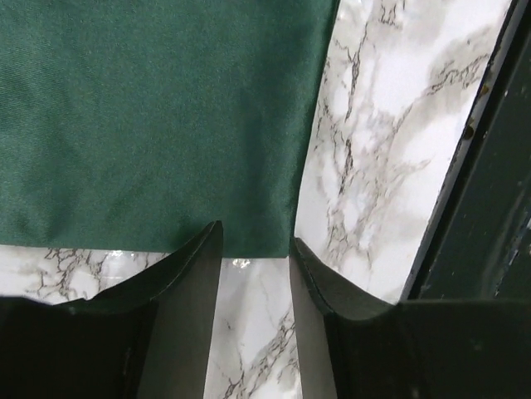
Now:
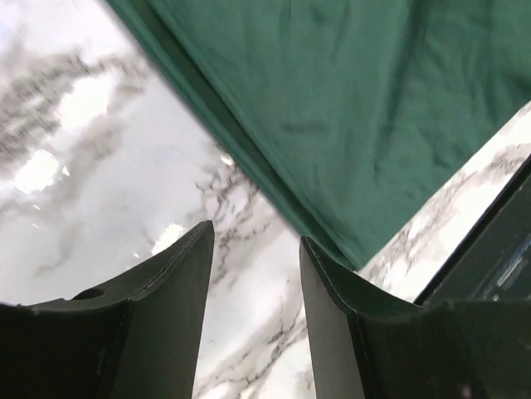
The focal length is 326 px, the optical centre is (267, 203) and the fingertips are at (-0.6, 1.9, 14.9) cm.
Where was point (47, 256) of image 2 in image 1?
out of view
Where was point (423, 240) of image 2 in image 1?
[372, 223]
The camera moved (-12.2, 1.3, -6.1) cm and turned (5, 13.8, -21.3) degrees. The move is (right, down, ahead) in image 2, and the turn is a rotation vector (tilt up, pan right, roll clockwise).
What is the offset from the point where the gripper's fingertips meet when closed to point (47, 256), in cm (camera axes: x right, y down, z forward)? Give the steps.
Same point in image 1: out of view, so can't triangulate
Estimated depth ≈ 16.7 cm
Right of the camera = (x − centre x) × depth / focal length = (47 − 267) × 16.7 / 326 = -11.3 cm
Down from the camera = (y − centre y) × depth / focal length = (256 − 203) × 16.7 / 326 = 2.7 cm
Offset = (right, down, depth) − fingertips = (-11.3, 2.7, 16.7) − (-0.6, 1.9, 14.9) = (-10.7, 0.8, 1.8) cm
Is that point where the fingertips would close? no
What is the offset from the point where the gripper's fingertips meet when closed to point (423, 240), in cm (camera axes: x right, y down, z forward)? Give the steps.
Same point in image 1: (372, 223)
Lens distortion: small
With the camera's turn undone = (372, 223) rotated by (-5, -13.8, 21.3) degrees = (274, 271)
Shift in x = 274 − 423 = -149 px
Pixels from centre = 274 − 267 = 7 px
Depth = (focal length × move right − pixels from centre × move ahead) / shift = (326 × (-12.2) − 7 × (-6.1)) / (-149) = (-3977.2 − (-42.7)) / (-149) = -3934.5 / (-149) = 26.4 cm
Right of the camera = (x − centre x) × depth / focal length = (423 − 267) × 26.4 / 326 = 12.6 cm
Down from the camera = (y − centre y) × depth / focal length = (240 − 203) × 26.4 / 326 = 3.0 cm
Offset = (right, down, depth) − fingertips = (12.6, 3.0, 26.4) − (-0.6, 1.9, 14.9) = (13.2, 1.1, 11.5) cm
Is that point where the fingertips would close? no
